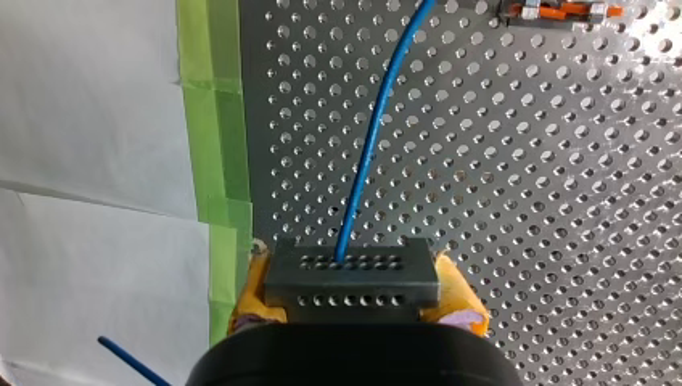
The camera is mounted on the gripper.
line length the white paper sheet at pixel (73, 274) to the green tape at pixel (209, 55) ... 11.0 inches
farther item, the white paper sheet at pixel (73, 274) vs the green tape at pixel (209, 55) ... the white paper sheet
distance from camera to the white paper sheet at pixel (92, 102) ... 16.1 inches
